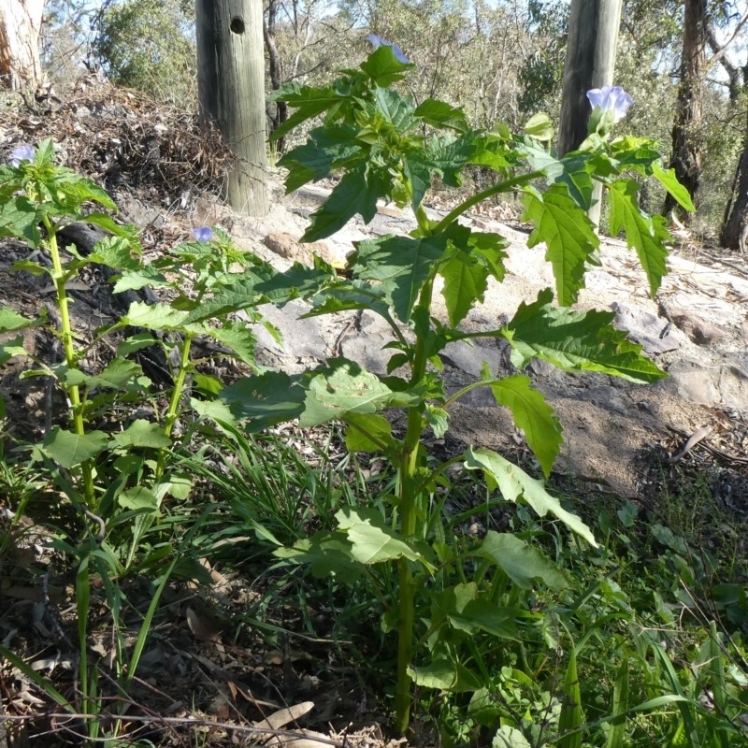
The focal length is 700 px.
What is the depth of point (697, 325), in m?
4.453
